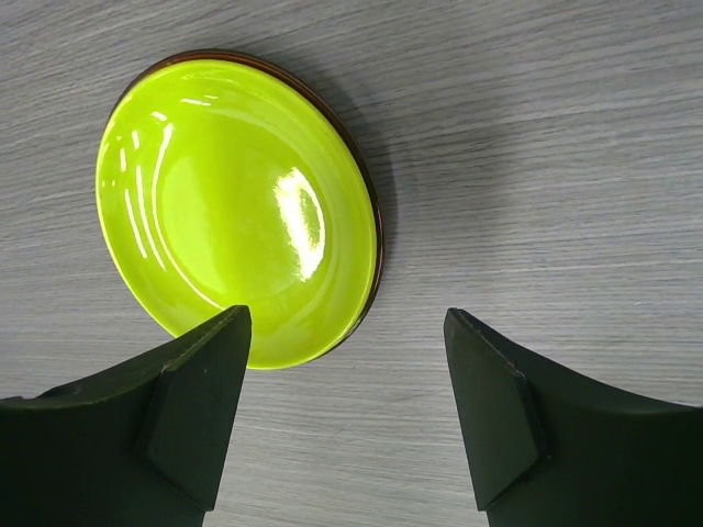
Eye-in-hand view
Estimate the distance that separates the grey wood-grain table at (572, 121) and the point at (215, 380).
~15.7 centimetres.

Estimate the distance that separates the point at (96, 447) and the round lime green plate at (224, 209).
~16.6 centimetres.

Estimate the distance that separates the point at (390, 167) and the point at (301, 66).
~6.0 centimetres.

Estimate the distance that separates the point at (235, 243) and the point at (458, 461).
~17.3 centimetres.

I want to know how far the grey wood-grain table at (572, 121) is from the camera.
~16.5 centimetres.

